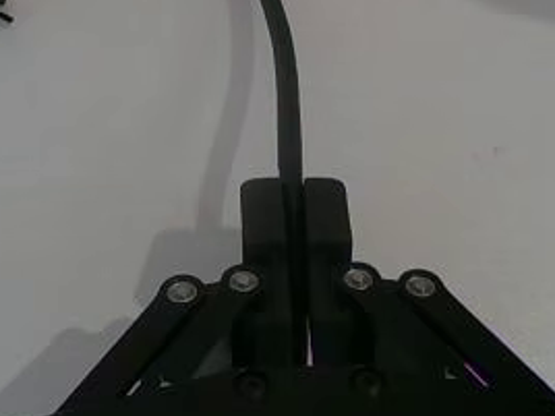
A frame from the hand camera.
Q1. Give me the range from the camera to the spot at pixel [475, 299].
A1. 20.4 cm

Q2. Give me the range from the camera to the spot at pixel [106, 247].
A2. 21.2 cm

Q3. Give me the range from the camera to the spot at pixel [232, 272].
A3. 15.2 cm

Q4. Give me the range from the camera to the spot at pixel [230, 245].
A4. 21.1 cm

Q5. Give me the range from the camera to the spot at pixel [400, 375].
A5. 11.6 cm

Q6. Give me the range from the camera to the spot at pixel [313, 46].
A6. 22.6 cm

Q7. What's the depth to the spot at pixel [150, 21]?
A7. 23.5 cm

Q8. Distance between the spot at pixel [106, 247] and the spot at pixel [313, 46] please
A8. 7.9 cm

